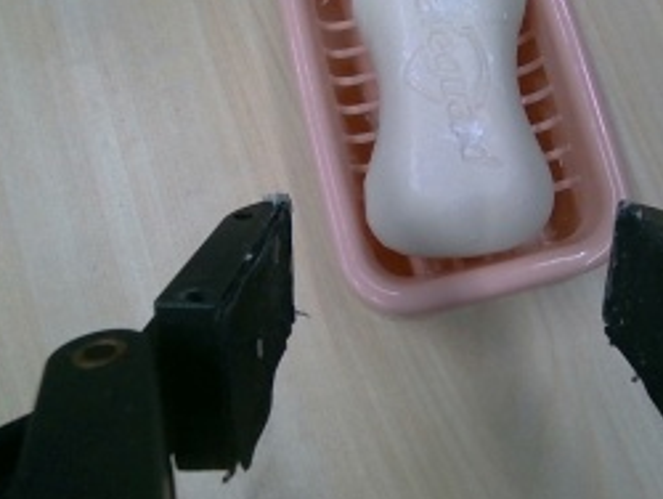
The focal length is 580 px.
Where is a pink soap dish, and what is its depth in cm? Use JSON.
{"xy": [404, 282], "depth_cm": 15.4}
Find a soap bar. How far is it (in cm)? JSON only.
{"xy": [460, 195], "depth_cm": 14.4}
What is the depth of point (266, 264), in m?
0.087
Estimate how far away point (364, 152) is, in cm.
16.8
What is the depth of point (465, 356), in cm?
18.2
